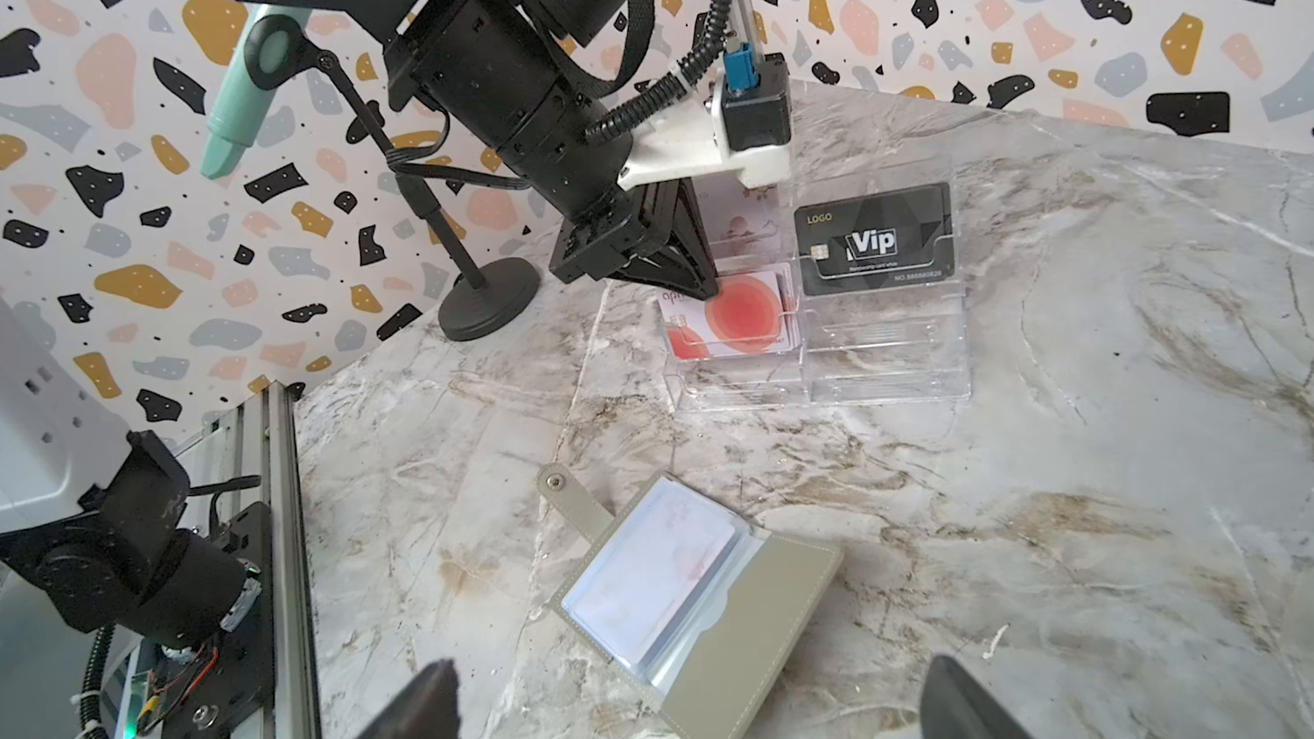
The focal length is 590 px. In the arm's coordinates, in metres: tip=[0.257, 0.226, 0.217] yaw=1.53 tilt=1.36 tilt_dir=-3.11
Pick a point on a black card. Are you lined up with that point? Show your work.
Black card: at (874, 240)
Going straight down, the gripper lands: below the picture
Offset right in the picture ≈ 0.080 m
Offset up in the picture ≈ 0.289 m
Picture right, in the arm's axes = (cos(yaw), sin(yaw)) = (cos(1.53), sin(1.53)) = (0.041, 0.999)
Picture up, in the arm's axes = (-sin(yaw), cos(yaw)) = (-0.999, 0.041)
Move = offset right * picture right + offset up * picture up = 0.080 * (0.041, 0.999) + 0.289 * (-0.999, 0.041) = (-0.285, 0.092) m
Goal = tip + move = (0.257, 0.226) + (-0.285, 0.092) = (-0.028, 0.318) m
Distance to move = sqrt((-0.285)^2 + 0.092^2) = 0.299 m
Lined up (within 0.02 m)? 0.299 >= 0.02, so no
